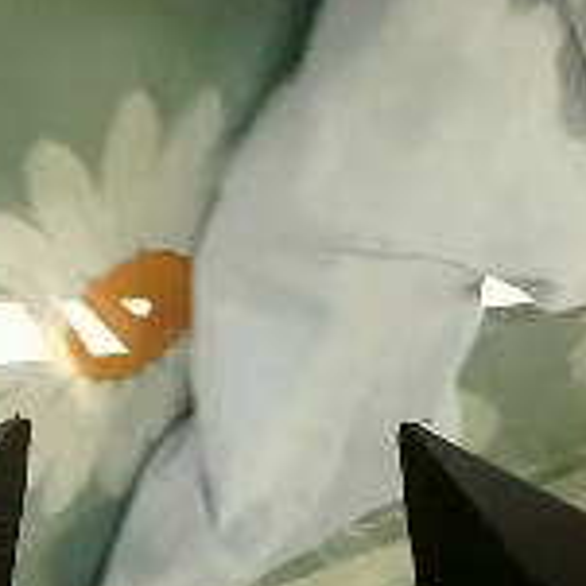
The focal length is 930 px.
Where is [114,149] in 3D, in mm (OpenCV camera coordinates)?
(-40, -32, 206)

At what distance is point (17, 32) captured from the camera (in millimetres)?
177

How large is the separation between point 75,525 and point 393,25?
0.164 meters

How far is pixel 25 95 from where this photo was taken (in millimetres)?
185

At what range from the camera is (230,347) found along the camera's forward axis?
0.876 feet

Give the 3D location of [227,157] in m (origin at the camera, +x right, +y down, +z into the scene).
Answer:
(-0.016, -0.033, 0.229)

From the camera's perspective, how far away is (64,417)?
23.9 centimetres

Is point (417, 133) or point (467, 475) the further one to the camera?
point (417, 133)

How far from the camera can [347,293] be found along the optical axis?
0.287 m

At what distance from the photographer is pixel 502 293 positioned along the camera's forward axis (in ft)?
1.189

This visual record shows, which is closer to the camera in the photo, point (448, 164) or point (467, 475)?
point (467, 475)

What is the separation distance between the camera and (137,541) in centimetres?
28.9

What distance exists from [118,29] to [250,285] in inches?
3.48

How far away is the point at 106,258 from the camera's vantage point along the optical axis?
0.726 feet

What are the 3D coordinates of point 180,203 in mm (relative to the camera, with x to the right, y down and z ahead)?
(-27, -22, 227)

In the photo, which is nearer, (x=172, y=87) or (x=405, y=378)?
(x=172, y=87)

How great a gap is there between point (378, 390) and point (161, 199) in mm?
141

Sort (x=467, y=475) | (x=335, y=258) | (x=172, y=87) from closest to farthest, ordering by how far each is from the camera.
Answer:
(x=467, y=475)
(x=172, y=87)
(x=335, y=258)

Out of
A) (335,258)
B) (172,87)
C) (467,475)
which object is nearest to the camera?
(467,475)

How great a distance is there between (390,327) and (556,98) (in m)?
0.092

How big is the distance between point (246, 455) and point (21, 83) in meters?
0.155

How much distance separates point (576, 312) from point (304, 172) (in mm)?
210

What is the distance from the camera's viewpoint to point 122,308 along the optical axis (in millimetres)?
233
